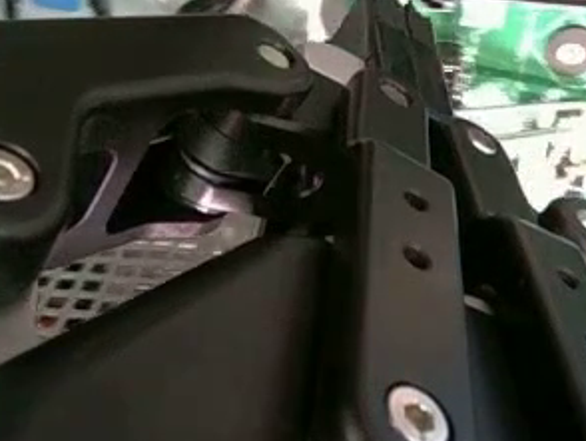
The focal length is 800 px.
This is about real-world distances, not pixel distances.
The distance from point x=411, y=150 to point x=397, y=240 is 3.0 cm.
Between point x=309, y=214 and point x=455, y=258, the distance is 2.7 cm.
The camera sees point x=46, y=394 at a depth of 6.3 cm.
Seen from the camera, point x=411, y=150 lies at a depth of 11.6 cm.
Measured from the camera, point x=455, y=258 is 9.4 cm away.
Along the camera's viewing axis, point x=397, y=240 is 9.0 cm out.
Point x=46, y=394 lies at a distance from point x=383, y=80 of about 8.5 cm.
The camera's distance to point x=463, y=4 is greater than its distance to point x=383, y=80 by 3.6 cm.
